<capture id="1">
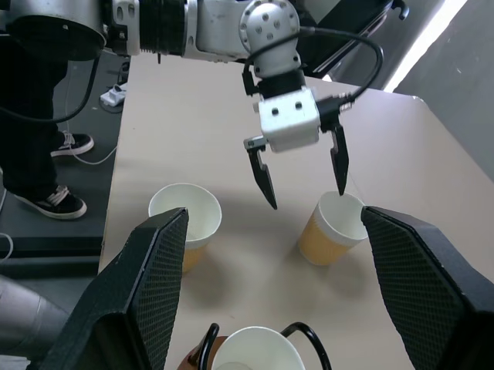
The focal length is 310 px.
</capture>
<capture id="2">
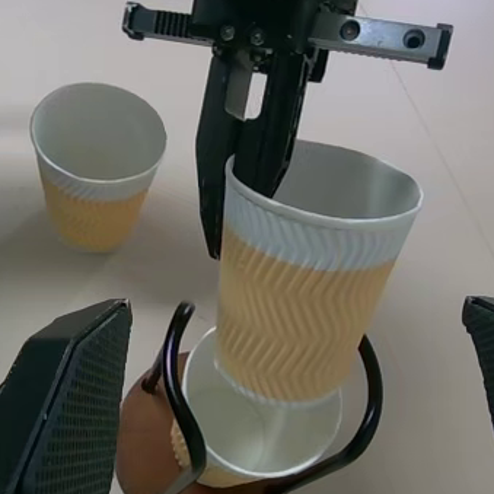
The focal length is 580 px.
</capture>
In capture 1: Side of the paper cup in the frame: right.
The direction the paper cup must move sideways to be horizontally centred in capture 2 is right.
